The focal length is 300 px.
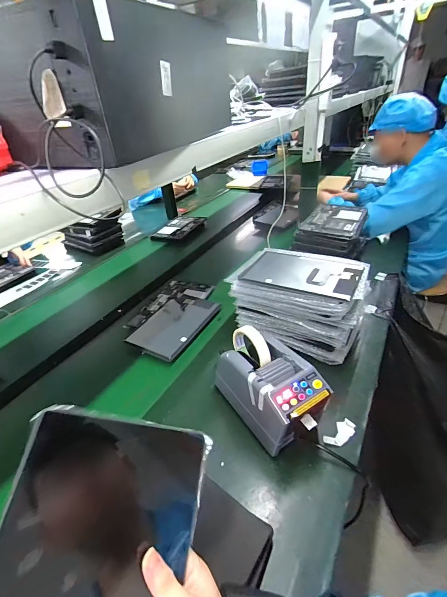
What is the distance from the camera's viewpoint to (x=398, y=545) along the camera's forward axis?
39.62 inches

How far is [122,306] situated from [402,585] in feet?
4.162

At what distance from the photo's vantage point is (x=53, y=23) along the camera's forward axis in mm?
329

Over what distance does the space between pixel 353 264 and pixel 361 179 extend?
49.31 inches

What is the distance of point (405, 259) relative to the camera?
136.2 cm

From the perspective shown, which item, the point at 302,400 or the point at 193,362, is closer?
the point at 302,400

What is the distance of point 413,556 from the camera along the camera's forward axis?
979 millimetres

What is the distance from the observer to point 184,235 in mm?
1355

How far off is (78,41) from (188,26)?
202 millimetres

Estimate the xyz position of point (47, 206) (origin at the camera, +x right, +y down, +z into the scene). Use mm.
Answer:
(-204, -106, 352)

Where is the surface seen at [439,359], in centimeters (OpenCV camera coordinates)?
(65.6, 18.5, 92.3)

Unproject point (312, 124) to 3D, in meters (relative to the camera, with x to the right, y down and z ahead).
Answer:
(0.307, -0.597, 1.049)

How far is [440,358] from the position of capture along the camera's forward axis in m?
0.919

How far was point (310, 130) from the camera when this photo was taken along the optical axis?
105.4cm

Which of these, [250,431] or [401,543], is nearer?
[250,431]

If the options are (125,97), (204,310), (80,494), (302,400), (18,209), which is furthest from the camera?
(204,310)

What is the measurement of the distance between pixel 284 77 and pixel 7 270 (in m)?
1.294

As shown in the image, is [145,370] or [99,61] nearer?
[99,61]

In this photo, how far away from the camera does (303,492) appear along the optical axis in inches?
19.46

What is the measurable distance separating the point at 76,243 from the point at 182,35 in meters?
1.034

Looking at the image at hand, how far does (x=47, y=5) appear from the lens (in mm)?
324

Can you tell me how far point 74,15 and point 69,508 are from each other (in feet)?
2.385

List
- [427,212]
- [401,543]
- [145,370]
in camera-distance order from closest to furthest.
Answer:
1. [145,370]
2. [401,543]
3. [427,212]
